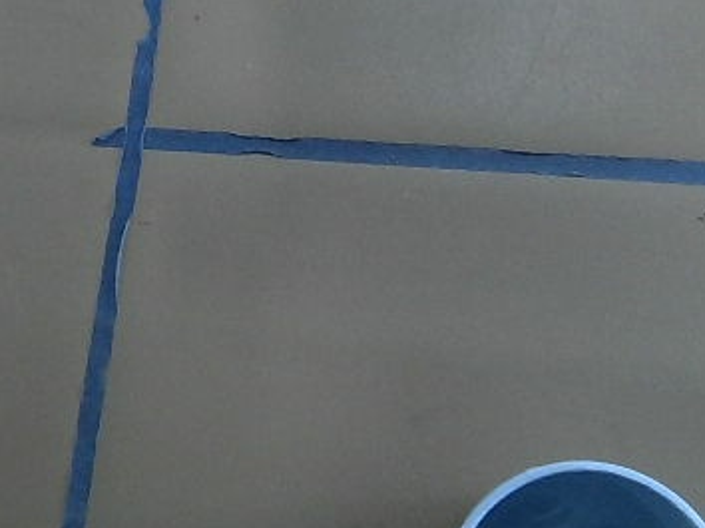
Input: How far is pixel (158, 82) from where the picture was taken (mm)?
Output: approximately 405 mm
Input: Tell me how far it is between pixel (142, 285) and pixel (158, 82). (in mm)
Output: approximately 91 mm
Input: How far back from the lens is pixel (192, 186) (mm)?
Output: approximately 395 mm
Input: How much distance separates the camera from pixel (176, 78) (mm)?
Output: approximately 405 mm
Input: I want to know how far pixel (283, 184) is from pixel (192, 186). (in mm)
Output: approximately 40 mm
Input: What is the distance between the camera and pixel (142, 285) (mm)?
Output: approximately 388 mm
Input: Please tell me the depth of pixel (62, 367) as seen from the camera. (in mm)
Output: approximately 385 mm
